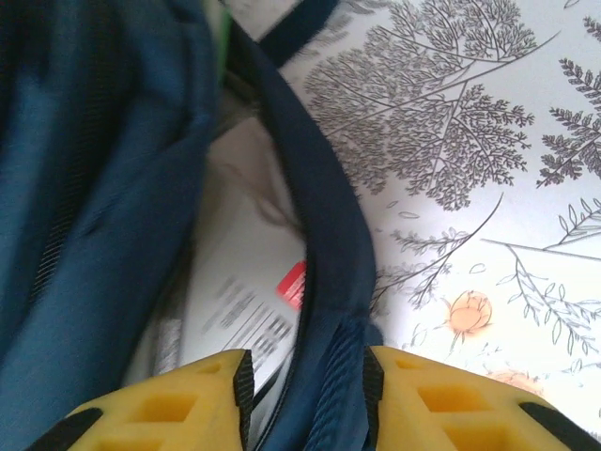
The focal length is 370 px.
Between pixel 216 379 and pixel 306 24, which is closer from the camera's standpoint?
pixel 216 379

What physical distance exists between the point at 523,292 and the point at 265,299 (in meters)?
0.110

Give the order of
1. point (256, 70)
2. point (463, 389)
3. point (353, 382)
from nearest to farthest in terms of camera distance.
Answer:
point (463, 389) < point (353, 382) < point (256, 70)

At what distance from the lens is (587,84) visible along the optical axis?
150 mm

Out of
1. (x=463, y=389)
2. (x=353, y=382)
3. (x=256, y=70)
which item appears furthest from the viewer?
(x=256, y=70)

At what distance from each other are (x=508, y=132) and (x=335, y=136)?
0.081 m

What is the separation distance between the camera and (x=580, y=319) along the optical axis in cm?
14.7

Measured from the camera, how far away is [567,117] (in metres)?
0.153

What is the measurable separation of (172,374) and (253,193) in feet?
0.280

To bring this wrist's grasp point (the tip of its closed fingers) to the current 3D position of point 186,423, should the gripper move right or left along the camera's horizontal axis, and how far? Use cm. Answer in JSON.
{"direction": "left", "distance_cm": 2.0}

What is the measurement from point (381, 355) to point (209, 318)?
8.2cm

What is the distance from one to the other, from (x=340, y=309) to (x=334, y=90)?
0.389 ft

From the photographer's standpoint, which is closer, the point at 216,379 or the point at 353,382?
the point at 216,379

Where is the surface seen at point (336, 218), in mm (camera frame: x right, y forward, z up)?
(14, 154, 3)

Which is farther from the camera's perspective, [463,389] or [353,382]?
[353,382]

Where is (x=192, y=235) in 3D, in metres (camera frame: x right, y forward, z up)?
(-0.044, 0.145, -0.004)

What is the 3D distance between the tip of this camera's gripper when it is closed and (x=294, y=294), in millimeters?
49

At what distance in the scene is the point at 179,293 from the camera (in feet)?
0.478

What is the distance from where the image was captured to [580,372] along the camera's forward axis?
146 mm

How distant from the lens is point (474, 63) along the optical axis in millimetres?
168

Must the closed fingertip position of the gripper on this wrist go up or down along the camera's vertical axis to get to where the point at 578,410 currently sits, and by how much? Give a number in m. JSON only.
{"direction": "down", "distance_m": 0.039}

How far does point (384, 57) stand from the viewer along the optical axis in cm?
18.6

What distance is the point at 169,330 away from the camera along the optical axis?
0.147 metres

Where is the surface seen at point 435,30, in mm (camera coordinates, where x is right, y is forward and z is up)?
(64, 176, 94)

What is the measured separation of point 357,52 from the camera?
0.192 m

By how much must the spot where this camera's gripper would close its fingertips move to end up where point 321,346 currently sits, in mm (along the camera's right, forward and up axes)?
(6, 41, -9)

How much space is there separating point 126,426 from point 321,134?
0.155 m
